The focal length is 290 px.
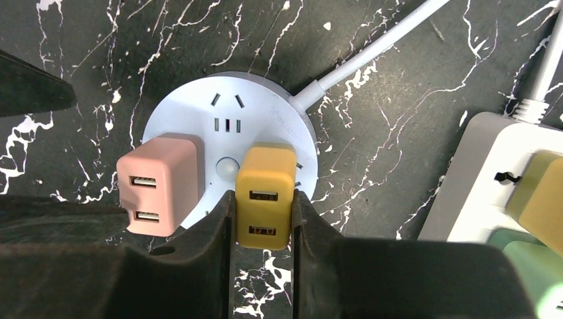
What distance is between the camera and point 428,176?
0.195 m

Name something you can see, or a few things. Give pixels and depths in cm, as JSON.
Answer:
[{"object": "yellow plug", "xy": [265, 192], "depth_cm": 12.5}, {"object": "pink plug", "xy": [159, 183], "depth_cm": 12.9}, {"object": "socket", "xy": [226, 100], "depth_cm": 15.9}]

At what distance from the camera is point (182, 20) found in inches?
6.88

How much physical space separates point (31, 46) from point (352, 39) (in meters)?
0.208

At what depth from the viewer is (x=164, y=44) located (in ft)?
0.592

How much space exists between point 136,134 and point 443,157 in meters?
0.212

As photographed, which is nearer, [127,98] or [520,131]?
[520,131]

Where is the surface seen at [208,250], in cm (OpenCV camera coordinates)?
(-1.9, 2.2, 7.3)

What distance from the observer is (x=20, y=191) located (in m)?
0.229

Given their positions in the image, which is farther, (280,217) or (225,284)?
(280,217)

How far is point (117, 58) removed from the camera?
0.186 metres

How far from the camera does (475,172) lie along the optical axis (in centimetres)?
16.3

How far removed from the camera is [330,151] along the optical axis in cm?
19.5

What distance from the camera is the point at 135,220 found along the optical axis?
135 mm

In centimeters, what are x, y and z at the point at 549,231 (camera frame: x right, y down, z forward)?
(12.7, 3.3, 13.5)

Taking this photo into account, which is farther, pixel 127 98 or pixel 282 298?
pixel 282 298

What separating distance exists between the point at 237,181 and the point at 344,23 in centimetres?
11.4

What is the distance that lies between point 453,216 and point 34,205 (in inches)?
8.00
